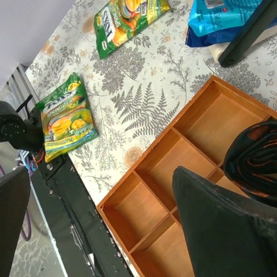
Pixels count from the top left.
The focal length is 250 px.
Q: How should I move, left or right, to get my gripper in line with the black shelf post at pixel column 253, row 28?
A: right
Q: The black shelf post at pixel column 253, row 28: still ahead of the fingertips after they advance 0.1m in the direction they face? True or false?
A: true
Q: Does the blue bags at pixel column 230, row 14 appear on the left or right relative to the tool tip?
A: right
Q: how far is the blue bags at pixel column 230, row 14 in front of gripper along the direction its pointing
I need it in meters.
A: 0.240
